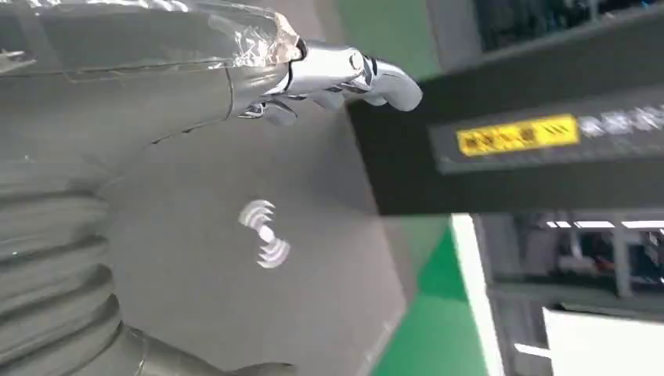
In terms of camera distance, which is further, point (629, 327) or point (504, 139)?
point (629, 327)

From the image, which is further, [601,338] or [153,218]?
[601,338]

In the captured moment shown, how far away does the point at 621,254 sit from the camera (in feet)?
6.870

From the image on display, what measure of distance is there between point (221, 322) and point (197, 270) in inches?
1.70

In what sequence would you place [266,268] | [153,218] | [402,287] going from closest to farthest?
[153,218]
[266,268]
[402,287]

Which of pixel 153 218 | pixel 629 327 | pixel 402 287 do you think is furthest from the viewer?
pixel 629 327

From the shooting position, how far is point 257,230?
0.270 metres

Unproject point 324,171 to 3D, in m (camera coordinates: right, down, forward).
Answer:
(-0.013, -0.019, 0.351)

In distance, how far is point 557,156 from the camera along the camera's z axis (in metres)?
0.284

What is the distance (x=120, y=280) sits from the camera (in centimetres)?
18.0

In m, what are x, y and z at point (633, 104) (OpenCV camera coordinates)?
(0.219, -0.063, 0.245)

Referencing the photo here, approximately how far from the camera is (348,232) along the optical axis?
1.241 ft

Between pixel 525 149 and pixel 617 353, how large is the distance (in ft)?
9.075

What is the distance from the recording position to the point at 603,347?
222.8cm

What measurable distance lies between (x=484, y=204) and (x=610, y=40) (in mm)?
165

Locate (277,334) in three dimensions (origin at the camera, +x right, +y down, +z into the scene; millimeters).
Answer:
(-49, 121, 279)

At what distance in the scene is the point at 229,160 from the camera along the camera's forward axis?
251 millimetres

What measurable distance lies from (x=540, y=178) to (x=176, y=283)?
30.5 cm

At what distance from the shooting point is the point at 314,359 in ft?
1.025

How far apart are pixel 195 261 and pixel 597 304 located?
9.508 feet

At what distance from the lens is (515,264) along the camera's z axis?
2850mm

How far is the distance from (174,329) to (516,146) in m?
0.305

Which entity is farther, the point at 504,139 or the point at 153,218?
the point at 504,139
